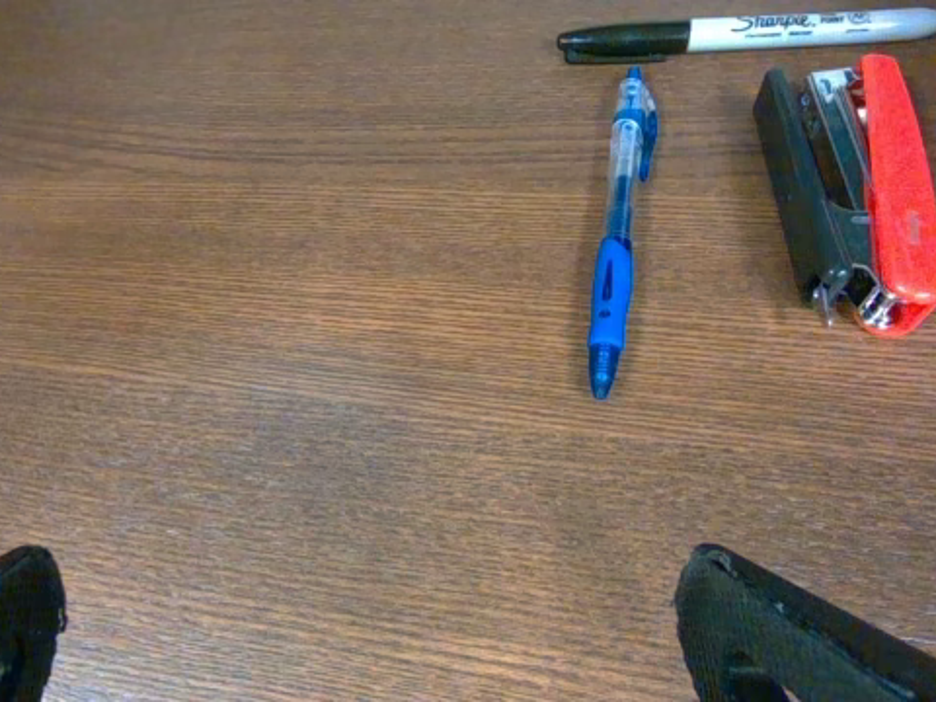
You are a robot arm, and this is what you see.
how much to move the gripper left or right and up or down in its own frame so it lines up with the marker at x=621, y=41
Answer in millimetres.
To center the marker at x=621, y=41 on the tool axis, the gripper moves 99 millimetres to the right and 73 millimetres up.

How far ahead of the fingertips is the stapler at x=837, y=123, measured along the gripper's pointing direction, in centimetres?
I'd say 14.9 centimetres.

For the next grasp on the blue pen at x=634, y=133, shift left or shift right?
Right, judging by the image.

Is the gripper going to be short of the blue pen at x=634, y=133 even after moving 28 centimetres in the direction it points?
nope

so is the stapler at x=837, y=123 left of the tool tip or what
nope

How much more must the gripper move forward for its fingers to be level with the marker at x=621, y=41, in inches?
8.5 inches from the fingertips.

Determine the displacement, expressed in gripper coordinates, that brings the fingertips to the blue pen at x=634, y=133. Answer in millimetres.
Go 95 millimetres to the right, 43 millimetres up and 174 millimetres forward.

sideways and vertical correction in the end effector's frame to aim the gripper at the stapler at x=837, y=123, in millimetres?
To line the gripper up with the stapler at x=837, y=123 in its own frame, it should move 152 millimetres to the right and 49 millimetres up.

